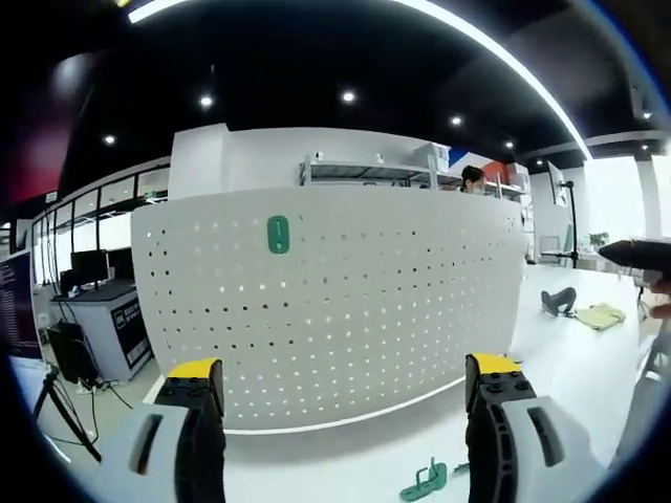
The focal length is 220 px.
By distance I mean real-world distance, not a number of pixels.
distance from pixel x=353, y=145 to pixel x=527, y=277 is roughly 2633 mm
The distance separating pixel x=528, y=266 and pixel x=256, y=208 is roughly 1961 mm.
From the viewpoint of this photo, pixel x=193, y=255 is 227 mm away.
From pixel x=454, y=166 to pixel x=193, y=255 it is 4055 mm.
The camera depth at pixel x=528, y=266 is 1325 mm.
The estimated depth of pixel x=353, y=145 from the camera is 2801 mm.
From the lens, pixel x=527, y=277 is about 1051 mm away.
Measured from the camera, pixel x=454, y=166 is 3279 mm away.
